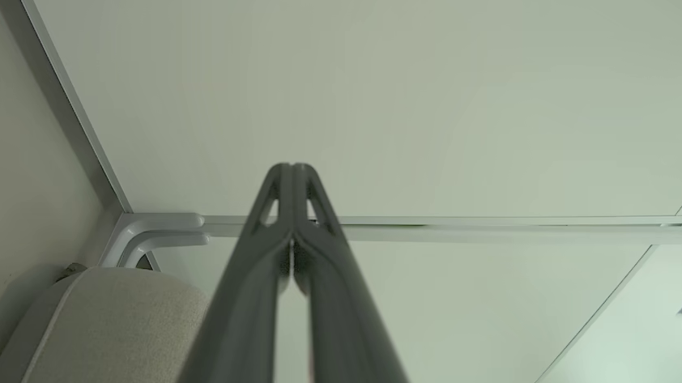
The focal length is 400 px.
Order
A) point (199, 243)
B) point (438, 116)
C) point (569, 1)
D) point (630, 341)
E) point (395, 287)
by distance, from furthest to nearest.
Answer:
1. point (630, 341)
2. point (395, 287)
3. point (199, 243)
4. point (438, 116)
5. point (569, 1)

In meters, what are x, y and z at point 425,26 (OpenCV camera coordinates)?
(0.131, -0.257, 0.628)

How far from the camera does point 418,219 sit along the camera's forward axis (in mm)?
914

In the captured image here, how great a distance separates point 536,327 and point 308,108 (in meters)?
0.961

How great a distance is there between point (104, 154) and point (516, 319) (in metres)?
1.149

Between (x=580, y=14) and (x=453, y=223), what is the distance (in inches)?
18.02

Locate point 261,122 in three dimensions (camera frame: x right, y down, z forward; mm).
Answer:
(-148, -129, 721)

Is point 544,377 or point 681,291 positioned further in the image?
point 544,377

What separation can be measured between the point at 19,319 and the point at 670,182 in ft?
4.213

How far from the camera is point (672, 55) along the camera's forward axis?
0.684 metres

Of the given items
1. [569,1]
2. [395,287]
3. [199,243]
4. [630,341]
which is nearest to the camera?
[569,1]

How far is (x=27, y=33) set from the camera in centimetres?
55.6

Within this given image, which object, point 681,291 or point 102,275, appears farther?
point 681,291

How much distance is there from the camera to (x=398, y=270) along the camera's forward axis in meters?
1.015

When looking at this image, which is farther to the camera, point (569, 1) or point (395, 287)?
point (395, 287)

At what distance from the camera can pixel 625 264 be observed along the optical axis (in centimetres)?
103.4

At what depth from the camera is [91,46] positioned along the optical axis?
1.916ft

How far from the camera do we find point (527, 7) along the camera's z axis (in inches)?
24.39

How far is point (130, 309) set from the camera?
0.593m

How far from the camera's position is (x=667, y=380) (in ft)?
4.744

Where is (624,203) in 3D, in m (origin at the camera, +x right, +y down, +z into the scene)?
(0.604, 0.026, 0.918)

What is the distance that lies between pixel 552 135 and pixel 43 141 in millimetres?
977

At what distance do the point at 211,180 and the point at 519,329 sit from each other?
986mm
